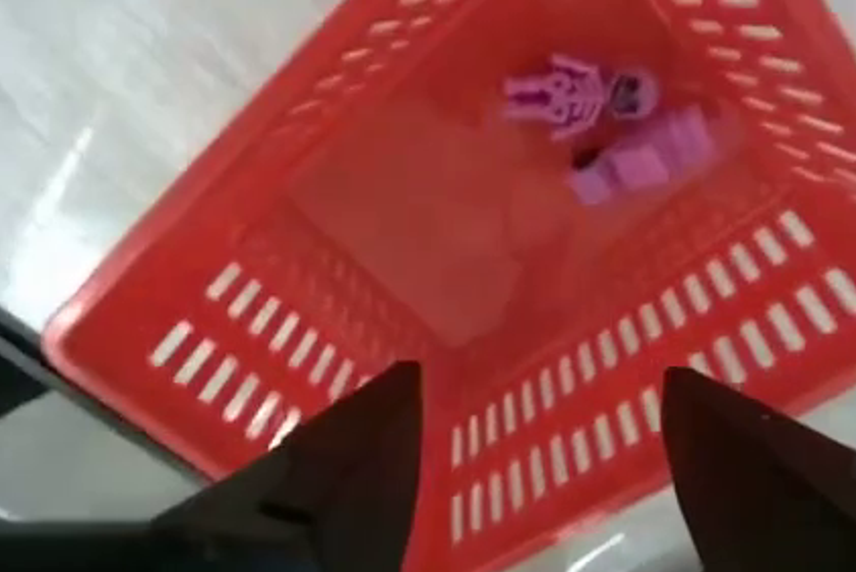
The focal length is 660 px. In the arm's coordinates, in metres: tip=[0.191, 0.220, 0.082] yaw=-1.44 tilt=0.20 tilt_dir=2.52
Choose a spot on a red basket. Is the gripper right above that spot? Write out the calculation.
Red basket: pixel (501, 277)
Where the gripper would land: (561, 228)
Gap right in the picture ≈ -0.015 m
Gap up in the picture ≈ -0.015 m
Picture right, in the arm's axes = (cos(yaw), sin(yaw)) = (cos(-1.44), sin(-1.44)) = (0.130, -0.991)
Picture up, in the arm's axes = (-sin(yaw), cos(yaw)) = (0.991, 0.130)
Move = gap right × picture right + gap up × picture up = -0.015 × (0.130, -0.991) + (-0.015) × (0.991, 0.130) = (-0.017, 0.013) m
Goal = tip + move = (0.191, 0.220) + (-0.017, 0.013) = (0.174, 0.233) m
Distance to move = √((-0.017)² + 0.013²) = 0.021 m
Lined up (within 0.02 m)? 0.021 ≥ 0.02, so no
